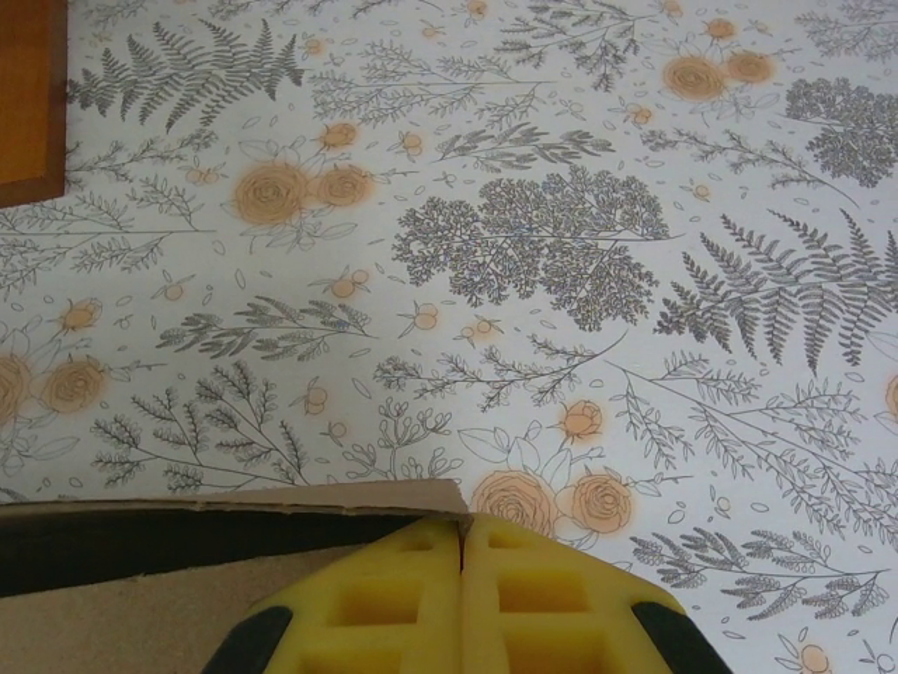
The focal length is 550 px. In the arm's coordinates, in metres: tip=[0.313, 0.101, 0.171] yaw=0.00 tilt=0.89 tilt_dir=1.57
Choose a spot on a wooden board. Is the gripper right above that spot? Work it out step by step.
Wooden board: at (32, 24)
Going straight down, the gripper lands at: (457, 578)
Error right in the image: about -0.262 m
Error up in the image: about 0.322 m
Image right, in the arm's axes = (cos(yaw), sin(yaw)) = (cos(0.00), sin(0.00)) = (1.000, 0.000)
Image up, in the arm's axes = (-sin(yaw), cos(yaw)) = (0.000, 1.000)
Move = error right * image right + error up * image up = -0.262 * (1.000, 0.000) + 0.322 * (0.000, 1.000) = (-0.262, 0.322) m
Target = tip + move = (0.313, 0.101) + (-0.262, 0.322) = (0.051, 0.423) m
Length of the move = sqrt((-0.262)^2 + 0.322^2) = 0.415 m
Lined up (within 0.02 m)? 0.415 >= 0.02, so no
